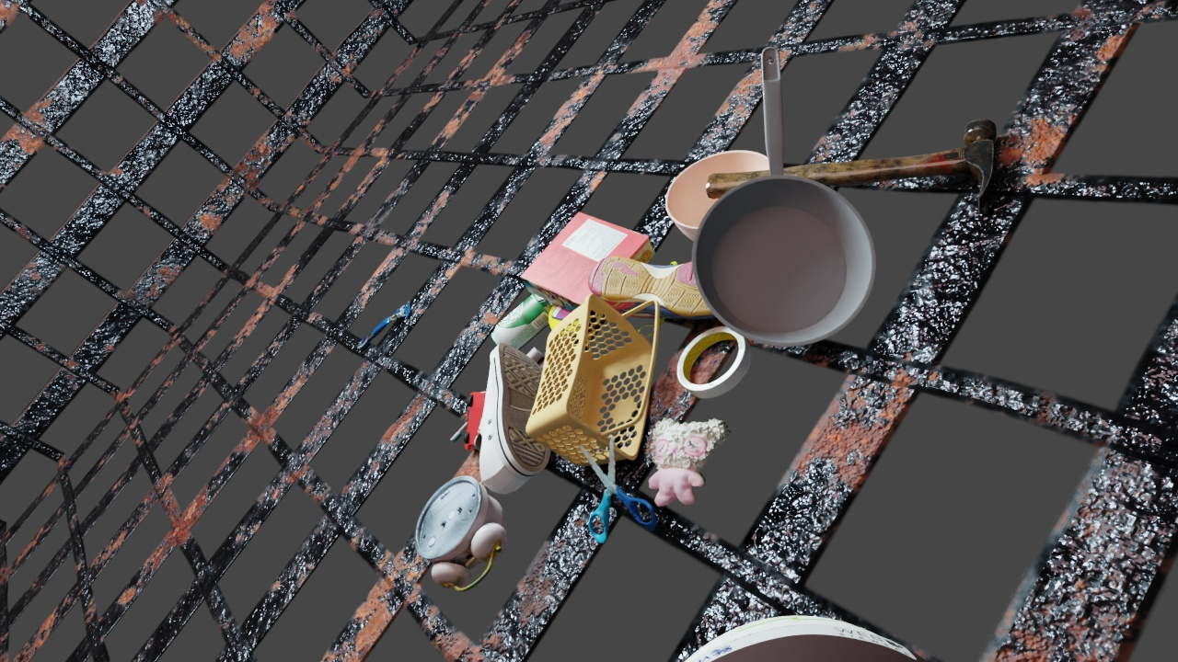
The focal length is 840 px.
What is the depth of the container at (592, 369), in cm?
102.7
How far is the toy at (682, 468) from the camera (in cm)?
94.0
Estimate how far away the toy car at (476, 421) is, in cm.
123.1
